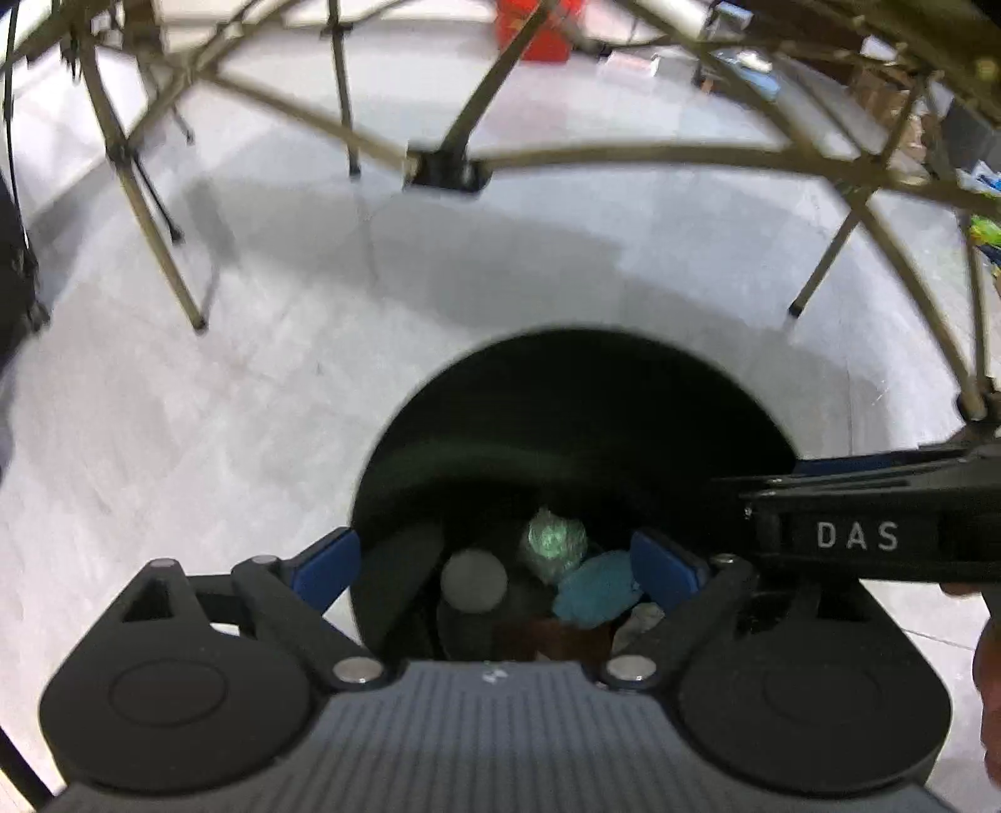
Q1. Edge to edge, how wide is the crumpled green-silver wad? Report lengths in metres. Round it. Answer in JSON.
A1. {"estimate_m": 0.06}

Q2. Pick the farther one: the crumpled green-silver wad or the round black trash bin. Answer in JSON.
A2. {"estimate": "crumpled green-silver wad"}

